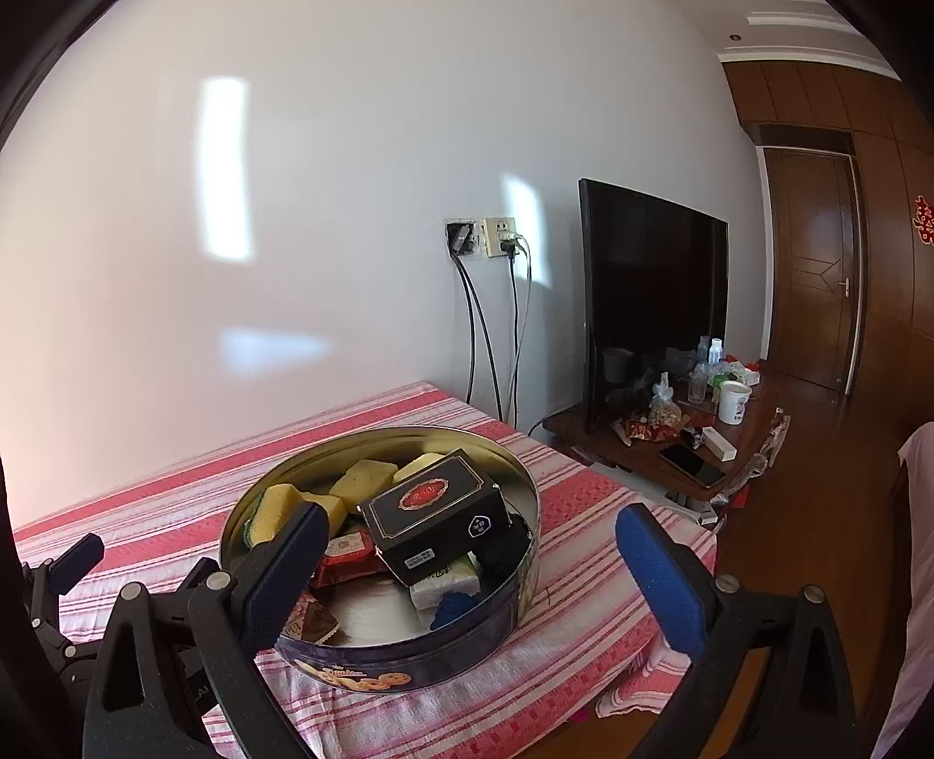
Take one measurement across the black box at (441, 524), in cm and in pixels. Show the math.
True size ~ 6.5 cm
Edge pixels: (413, 475), (459, 556)
Size in the image = sqrt((459 - 413)**2 + (556 - 475)**2) = 93 px
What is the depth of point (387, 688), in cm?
16.2
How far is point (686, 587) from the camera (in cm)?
6.4
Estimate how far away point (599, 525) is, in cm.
29.4
